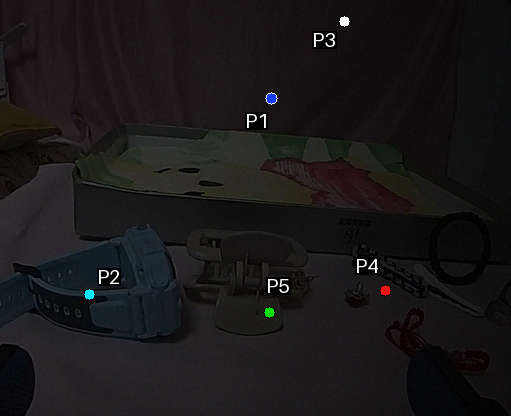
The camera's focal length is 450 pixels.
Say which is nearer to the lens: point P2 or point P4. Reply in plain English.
Going with point P2.
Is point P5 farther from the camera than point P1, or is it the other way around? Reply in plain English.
The farther one is point P1.
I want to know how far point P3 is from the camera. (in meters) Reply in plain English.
Around 1.322 m.
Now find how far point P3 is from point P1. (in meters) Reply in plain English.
Close to 0.346 m.
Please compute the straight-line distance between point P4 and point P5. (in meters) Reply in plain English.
Estimated: 0.093 m.
